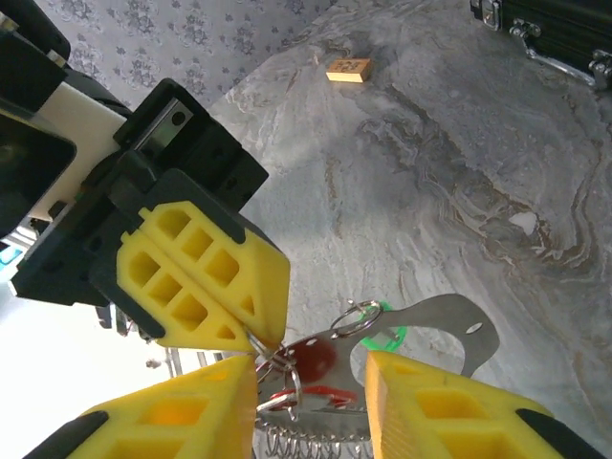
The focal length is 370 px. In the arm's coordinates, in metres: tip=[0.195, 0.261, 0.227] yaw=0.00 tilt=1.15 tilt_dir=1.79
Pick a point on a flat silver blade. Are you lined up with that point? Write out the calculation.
Flat silver blade: pixel (435, 322)
Spot straight below the gripper: (450, 457)
Error right in the image ≈ 0.025 m, after correcting for the viewing angle (in raw pixels, the point is left of the landing spot)
Error up in the image ≈ 0.036 m
Image right, in the arm's axes = (cos(yaw), sin(yaw)) = (cos(0.00), sin(0.00)) = (1.000, 0.000)
Image up, in the arm's axes = (-sin(yaw), cos(yaw)) = (0.000, 1.000)
Move = error right × image right + error up × image up = 0.025 × (1.000, 0.000) + 0.036 × (0.000, 1.000) = (0.025, 0.036) m
Goal = tip + move = (0.195, 0.261) + (0.025, 0.036) = (0.220, 0.297) m
Distance to move = √(0.025² + 0.036²) = 0.044 m
Lined up (within 0.02 m)? 0.044 ≥ 0.02, so no
